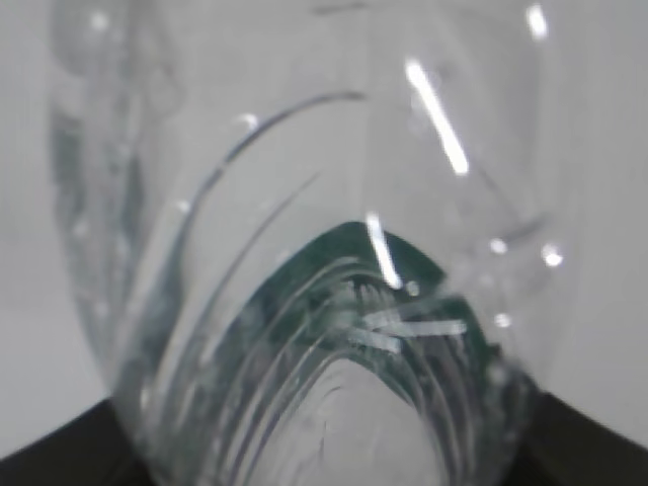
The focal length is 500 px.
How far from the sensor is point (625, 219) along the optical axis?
0.993ft

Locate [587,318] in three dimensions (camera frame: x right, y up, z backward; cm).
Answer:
(15.7, -5.6, -30.1)

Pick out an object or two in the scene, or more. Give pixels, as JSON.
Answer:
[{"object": "dark green label", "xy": [344, 273]}]

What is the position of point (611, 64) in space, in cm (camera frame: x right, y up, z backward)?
(17.5, 9.9, -30.8)

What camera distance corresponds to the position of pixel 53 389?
347 millimetres

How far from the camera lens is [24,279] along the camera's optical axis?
0.978 feet

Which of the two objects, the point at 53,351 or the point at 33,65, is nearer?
the point at 33,65

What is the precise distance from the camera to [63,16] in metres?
0.269

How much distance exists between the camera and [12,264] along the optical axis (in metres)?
0.288

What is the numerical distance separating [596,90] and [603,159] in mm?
43

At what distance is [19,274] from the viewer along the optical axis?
0.965 feet

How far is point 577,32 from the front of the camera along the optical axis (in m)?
0.315

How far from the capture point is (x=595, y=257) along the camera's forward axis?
0.302 metres

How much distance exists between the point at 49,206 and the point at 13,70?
0.081m

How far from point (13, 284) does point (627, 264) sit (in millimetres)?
364

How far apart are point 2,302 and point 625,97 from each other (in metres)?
0.390
